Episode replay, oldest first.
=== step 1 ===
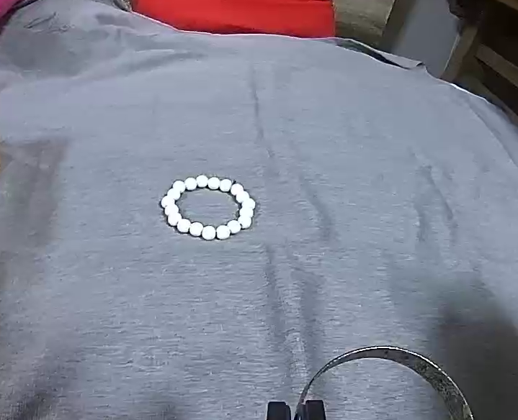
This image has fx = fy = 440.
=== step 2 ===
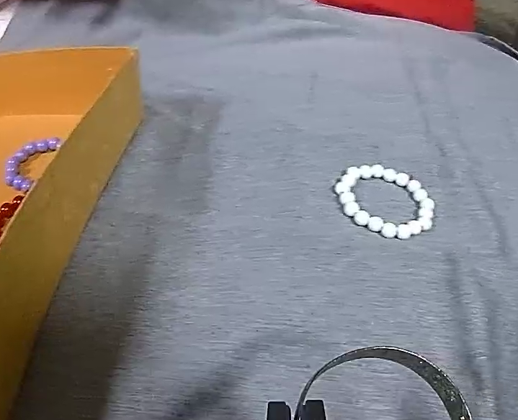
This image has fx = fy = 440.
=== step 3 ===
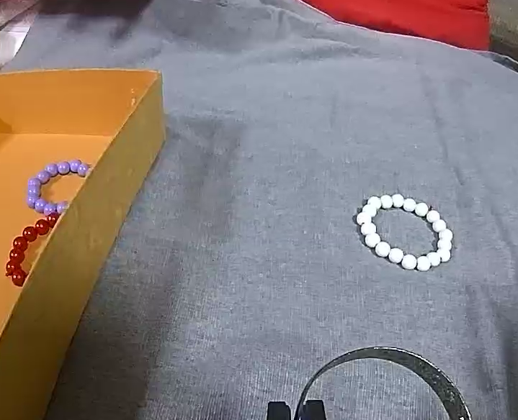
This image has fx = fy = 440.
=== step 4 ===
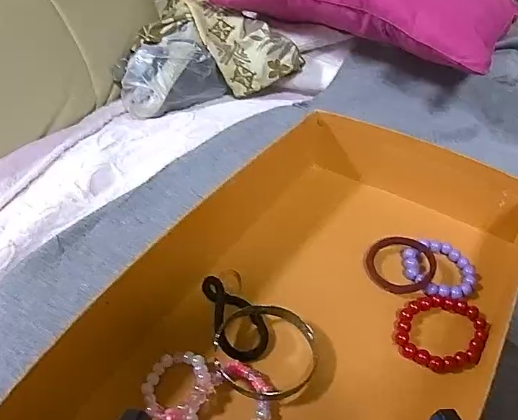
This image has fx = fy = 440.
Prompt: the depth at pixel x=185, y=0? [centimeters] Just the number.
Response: 64.5

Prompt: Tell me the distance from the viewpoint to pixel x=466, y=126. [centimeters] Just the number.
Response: 50.2

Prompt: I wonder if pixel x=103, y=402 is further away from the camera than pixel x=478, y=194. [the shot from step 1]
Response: no

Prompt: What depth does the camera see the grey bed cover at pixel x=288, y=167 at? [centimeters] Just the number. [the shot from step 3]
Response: 33.1

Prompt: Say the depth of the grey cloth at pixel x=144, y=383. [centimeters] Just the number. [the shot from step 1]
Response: 20.9

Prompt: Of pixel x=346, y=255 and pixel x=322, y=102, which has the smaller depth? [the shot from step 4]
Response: pixel x=346, y=255

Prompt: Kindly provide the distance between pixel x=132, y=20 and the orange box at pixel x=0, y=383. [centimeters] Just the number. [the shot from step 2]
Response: 46.7

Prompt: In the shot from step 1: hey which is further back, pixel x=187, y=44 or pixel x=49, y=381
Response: pixel x=187, y=44

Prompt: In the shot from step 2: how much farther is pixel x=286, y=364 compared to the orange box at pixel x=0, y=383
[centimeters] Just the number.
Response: 3.8

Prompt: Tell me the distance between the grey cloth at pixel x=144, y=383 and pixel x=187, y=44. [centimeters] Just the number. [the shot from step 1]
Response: 51.7

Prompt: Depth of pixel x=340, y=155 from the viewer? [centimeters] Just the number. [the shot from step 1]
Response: 40.9

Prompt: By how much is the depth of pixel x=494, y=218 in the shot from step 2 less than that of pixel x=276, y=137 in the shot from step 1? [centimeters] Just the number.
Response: 13.0

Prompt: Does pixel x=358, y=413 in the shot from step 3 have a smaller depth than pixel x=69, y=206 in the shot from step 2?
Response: yes

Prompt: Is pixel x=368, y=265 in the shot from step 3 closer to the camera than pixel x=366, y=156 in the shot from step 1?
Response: yes

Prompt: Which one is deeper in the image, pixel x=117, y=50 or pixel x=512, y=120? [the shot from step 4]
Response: pixel x=117, y=50

